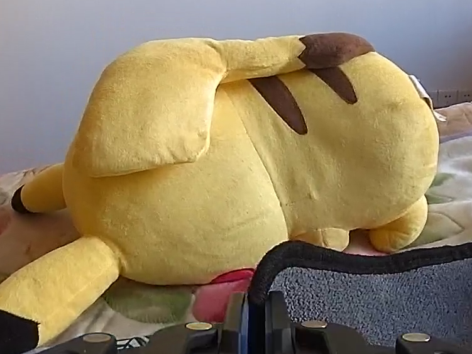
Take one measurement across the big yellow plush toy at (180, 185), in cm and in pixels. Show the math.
Physical size ≈ 21.9 cm
Opposite edges: (141, 45), (207, 281)
Size in pixels = √((207 − 141)² + (281 − 45)²) = 245 px
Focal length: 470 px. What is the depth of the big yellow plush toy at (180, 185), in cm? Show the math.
Distance = focal length × physical size / size in pixels = 470 × 21.9 / 245 = 42.0 cm
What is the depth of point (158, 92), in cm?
37.0
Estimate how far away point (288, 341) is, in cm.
10.5
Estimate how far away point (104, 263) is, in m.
0.37
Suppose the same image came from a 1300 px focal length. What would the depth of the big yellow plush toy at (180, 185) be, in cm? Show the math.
Distance = focal length × physical size / size in pixels = 1300 × 21.9 / 245 = 116.2 cm
